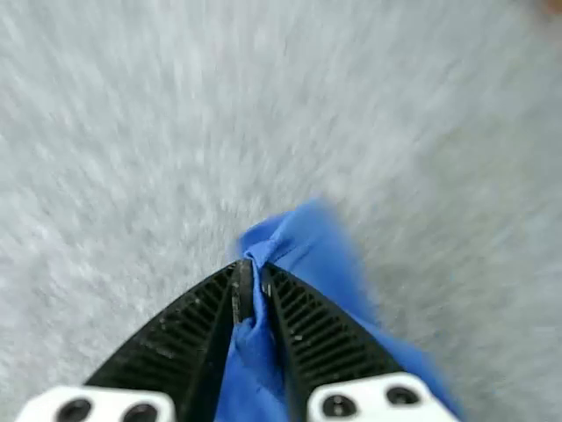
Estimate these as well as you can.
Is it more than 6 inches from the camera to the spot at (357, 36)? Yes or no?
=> yes
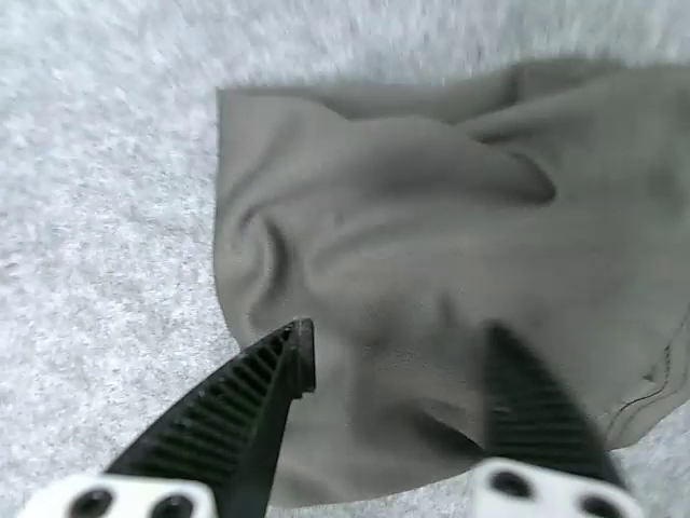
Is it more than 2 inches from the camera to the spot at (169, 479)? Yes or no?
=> yes
